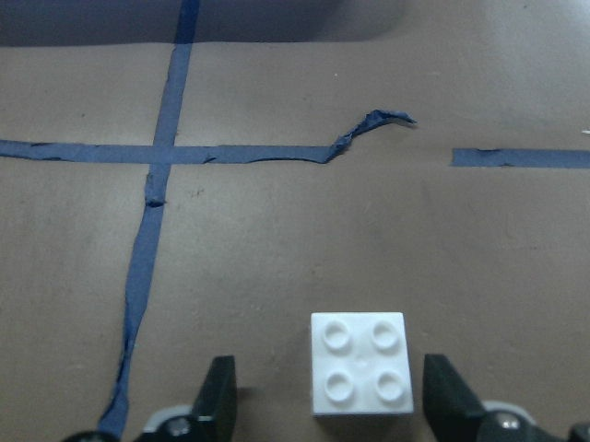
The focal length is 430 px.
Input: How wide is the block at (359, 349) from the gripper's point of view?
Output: approx. 3.1 cm
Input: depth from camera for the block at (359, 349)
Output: approx. 14.1 cm
